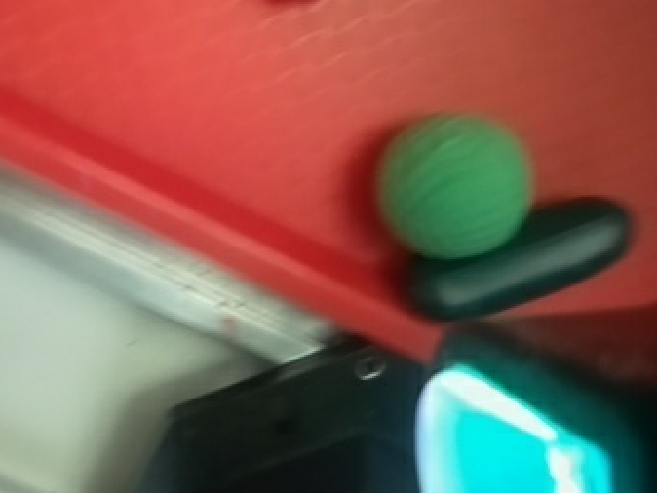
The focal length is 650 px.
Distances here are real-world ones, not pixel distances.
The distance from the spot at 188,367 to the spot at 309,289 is 49 millimeters.
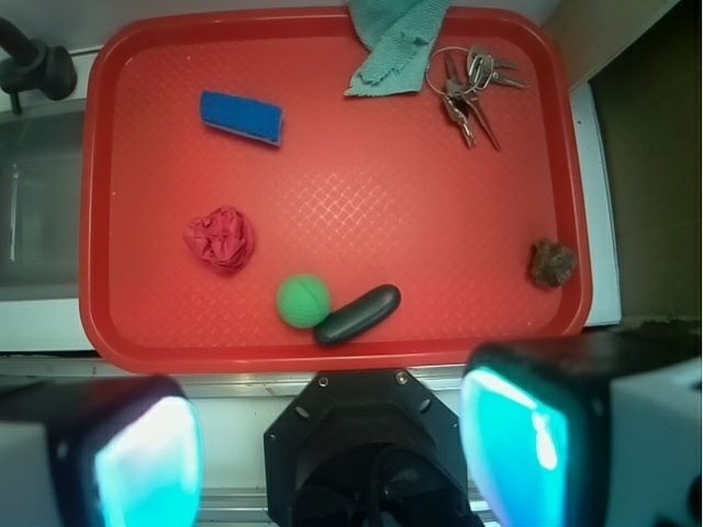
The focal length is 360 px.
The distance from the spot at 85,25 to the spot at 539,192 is 424 millimeters.
